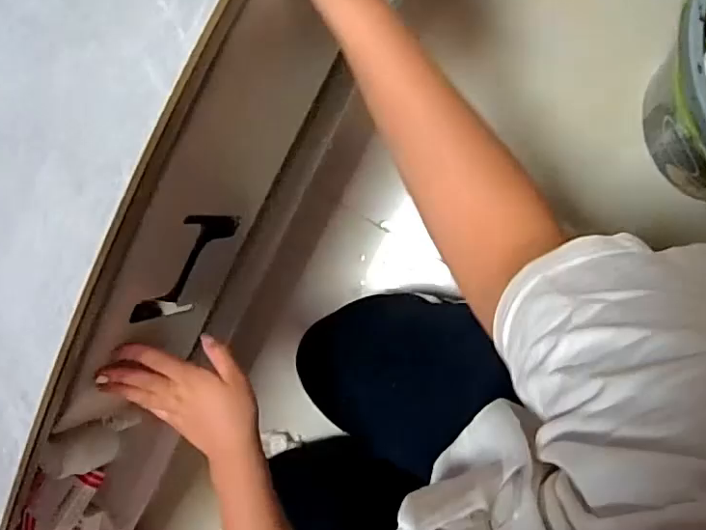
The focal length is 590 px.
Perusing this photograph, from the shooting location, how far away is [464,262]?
36.0cm

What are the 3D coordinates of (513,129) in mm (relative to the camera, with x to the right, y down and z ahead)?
(215, -175, 753)

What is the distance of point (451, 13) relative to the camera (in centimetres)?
75.3

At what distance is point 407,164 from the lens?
0.35m

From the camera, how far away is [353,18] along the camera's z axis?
328 millimetres

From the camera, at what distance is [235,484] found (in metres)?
0.44

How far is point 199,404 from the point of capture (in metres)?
0.47

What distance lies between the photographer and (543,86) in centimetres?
72.5

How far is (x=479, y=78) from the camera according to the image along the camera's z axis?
763 mm

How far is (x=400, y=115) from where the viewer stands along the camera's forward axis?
1.119 feet

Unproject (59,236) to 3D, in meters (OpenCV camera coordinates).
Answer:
(-0.187, -0.013, 0.346)

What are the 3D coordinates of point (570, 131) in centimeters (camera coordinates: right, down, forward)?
(28.4, -16.4, 71.7)
